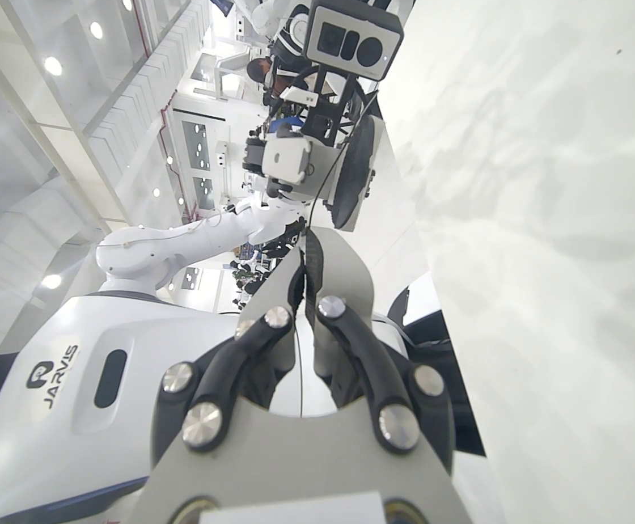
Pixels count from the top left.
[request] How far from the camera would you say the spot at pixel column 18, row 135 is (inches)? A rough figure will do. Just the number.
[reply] 124
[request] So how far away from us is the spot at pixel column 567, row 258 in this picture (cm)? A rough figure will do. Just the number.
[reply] 17
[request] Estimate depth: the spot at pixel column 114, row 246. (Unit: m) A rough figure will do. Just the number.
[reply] 0.46
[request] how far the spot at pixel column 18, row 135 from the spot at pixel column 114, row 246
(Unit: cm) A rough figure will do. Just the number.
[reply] 479
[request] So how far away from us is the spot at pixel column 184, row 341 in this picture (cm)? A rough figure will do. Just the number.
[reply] 40
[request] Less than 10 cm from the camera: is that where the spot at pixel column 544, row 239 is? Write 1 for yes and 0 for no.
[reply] 0
